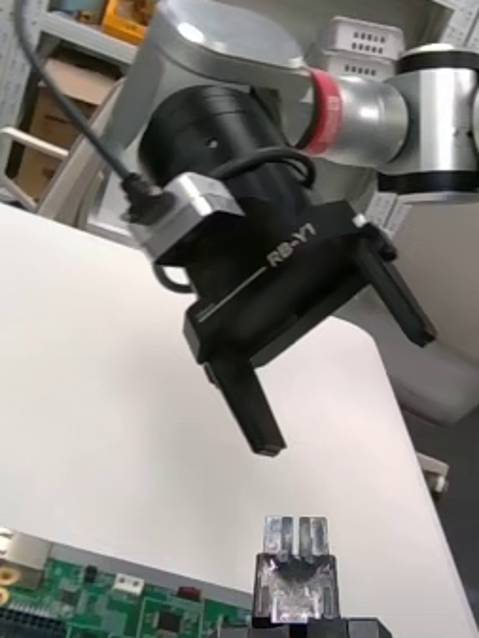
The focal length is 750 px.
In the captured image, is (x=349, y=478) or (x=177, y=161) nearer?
(x=177, y=161)

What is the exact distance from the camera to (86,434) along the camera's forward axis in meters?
0.705

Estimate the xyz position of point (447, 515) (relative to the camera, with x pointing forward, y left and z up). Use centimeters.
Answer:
(254.6, -72.9, -69.1)

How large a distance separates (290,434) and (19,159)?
2.418 m

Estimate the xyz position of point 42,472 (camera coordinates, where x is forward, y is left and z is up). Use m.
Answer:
(0.640, 0.162, -0.128)

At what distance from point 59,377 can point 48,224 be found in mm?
442

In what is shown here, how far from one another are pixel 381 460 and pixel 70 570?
56.8 cm

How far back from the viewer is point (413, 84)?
603mm

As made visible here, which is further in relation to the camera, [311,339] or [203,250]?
[311,339]

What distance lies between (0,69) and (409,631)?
9.459 ft

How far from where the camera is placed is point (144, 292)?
3.433 feet

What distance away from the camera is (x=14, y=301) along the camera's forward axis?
89.3 cm

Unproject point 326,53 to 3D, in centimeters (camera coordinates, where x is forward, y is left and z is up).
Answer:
(292.7, -34.8, 105.8)

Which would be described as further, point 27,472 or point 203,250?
point 27,472

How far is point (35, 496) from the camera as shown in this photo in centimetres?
60.8

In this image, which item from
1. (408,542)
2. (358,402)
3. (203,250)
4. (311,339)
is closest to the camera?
(203,250)

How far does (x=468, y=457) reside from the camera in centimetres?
301.1

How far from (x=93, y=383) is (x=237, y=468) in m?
0.178

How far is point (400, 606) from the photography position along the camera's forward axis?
62.7cm

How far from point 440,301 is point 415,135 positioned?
1.551 meters

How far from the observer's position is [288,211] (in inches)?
15.57

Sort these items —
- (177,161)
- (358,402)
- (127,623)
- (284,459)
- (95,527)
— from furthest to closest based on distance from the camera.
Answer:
(358,402) > (284,459) > (95,527) > (177,161) > (127,623)

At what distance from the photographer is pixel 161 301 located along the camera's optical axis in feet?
3.413
